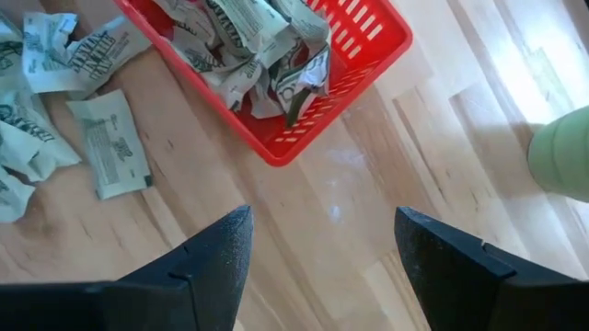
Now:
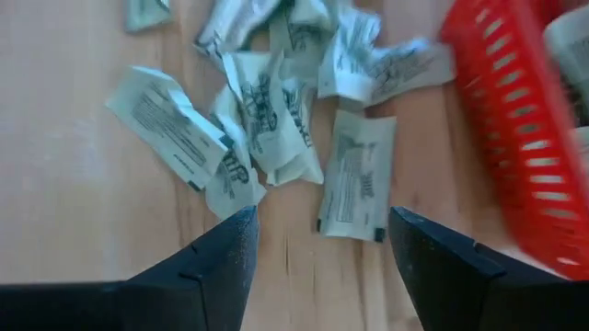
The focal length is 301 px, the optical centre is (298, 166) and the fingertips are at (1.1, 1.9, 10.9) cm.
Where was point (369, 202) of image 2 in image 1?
[130, 160]
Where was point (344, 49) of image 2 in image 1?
[39, 52]
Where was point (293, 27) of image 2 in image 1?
out of view
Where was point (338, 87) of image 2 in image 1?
[32, 88]
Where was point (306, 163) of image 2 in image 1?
[51, 153]
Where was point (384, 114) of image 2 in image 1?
[110, 90]
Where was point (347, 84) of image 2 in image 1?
[43, 82]
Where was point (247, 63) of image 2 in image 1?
out of view
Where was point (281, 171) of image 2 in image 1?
[38, 168]
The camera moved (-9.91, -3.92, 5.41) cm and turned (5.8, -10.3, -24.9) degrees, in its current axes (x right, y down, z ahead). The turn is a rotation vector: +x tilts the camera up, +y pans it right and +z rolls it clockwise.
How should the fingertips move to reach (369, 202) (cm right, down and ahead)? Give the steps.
Same point in image 1: (130, 160)
Lens distortion: small
With the camera's turn undone = (130, 160) rotated by (-5.8, 10.3, 24.9) degrees = (205, 135)
Shift in x = 205 - 369 = -164 px
Pixels from centre = 205 - 298 = -93 px
Depth = (focal length * move right - pixels from centre * move ahead) / shift = (301 * (-9.91) - (-93) * 5.41) / (-164) = (-2982.91 - (-503.13)) / (-164) = -2479.78 / (-164) = 15.1 cm
Right of the camera = (x - centre x) * depth / focal length = (369 - 298) * 15.1 / 301 = 3.6 cm
Down from the camera = (y - centre y) * depth / focal length = (202 - 166) * 15.1 / 301 = 1.8 cm
From the fingertips = (right, down, depth) - fingertips = (3.6, 1.8, 15.1) - (1.1, 1.9, 10.9) = (2.5, -0.1, 4.2) cm
Would closing now pinch that exact spot? no
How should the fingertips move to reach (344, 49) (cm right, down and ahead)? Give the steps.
Same point in image 1: (39, 52)
Lens distortion: small
With the camera's turn undone = (39, 52) rotated by (-5.8, 10.3, 24.9) degrees = (181, 22)
Shift in x = 181 - 344 = -163 px
Pixels from centre = 181 - 298 = -117 px
Depth = (focal length * move right - pixels from centre * move ahead) / shift = (301 * (-9.91) - (-117) * 5.41) / (-163) = (-2982.91 - (-632.97)) / (-163) = -2349.94 / (-163) = 14.4 cm
Right of the camera = (x - centre x) * depth / focal length = (344 - 298) * 14.4 / 301 = 2.2 cm
Down from the camera = (y - centre y) * depth / focal length = (49 - 166) * 14.4 / 301 = -5.6 cm
From the fingertips = (right, down, depth) - fingertips = (2.2, -5.6, 14.4) - (1.1, 1.9, 10.9) = (1.1, -7.5, 3.5) cm
Would closing now pinch that exact spot? no
